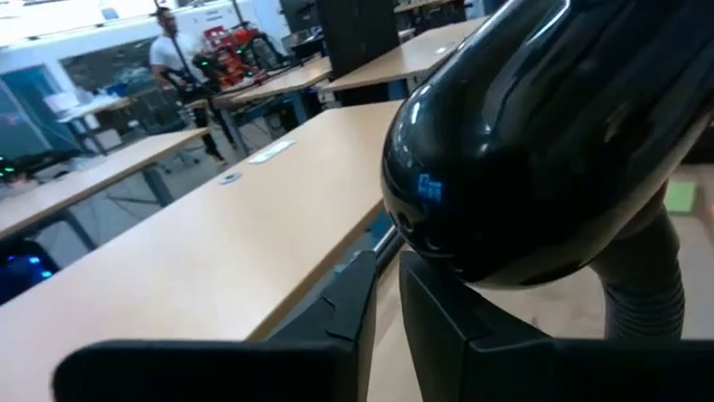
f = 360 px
Prompt: Sideways adjustment for the glossy black lamp shade near (547, 146) in cm?
Response: 3.0 centimetres to the right

Prompt: The glossy black lamp shade near (547, 146) — depth in cm?
Response: 7.7 centimetres

